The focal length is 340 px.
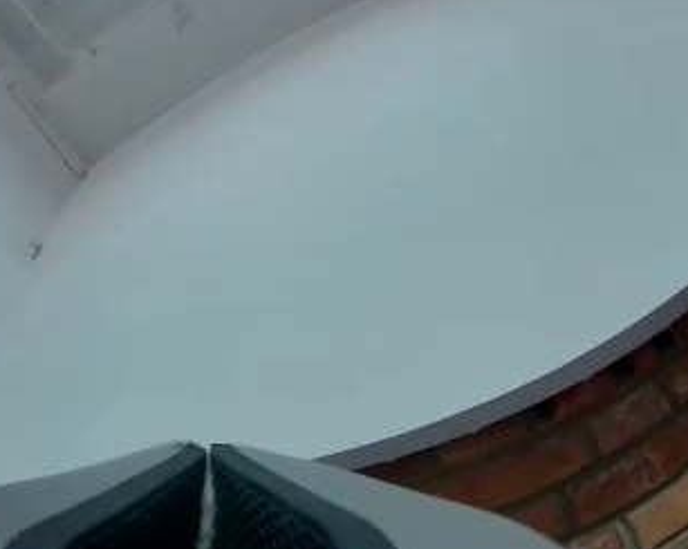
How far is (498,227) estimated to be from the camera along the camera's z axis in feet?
1.31

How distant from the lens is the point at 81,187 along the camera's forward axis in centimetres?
125.6

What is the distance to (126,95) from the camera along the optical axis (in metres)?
1.34

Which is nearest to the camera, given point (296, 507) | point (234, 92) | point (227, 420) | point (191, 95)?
point (296, 507)

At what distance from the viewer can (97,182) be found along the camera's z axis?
1.18 metres

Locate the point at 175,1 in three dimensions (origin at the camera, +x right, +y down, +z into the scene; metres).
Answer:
(-0.655, -1.284, 1.179)

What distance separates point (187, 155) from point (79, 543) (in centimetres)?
104.0

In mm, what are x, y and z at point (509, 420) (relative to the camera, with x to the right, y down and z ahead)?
(203, 165, 394)

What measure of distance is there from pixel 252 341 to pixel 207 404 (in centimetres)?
9.4

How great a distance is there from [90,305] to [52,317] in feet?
0.54

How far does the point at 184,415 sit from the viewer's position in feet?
1.15

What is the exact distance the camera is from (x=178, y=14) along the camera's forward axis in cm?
121.9

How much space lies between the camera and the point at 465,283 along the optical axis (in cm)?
36.8

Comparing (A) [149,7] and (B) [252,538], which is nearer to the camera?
(B) [252,538]

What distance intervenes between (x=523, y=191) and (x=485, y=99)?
247mm

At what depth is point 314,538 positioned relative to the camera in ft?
0.21

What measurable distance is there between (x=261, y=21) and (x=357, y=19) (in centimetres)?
49.5

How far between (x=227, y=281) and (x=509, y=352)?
36.9cm

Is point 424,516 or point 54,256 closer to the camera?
point 424,516

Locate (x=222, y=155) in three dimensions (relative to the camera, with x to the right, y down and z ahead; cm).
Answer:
(-29.1, -30.8, 79.6)

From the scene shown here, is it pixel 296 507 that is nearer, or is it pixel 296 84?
pixel 296 507

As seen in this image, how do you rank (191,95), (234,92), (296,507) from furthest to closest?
1. (191,95)
2. (234,92)
3. (296,507)

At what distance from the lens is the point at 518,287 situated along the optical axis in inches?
13.64
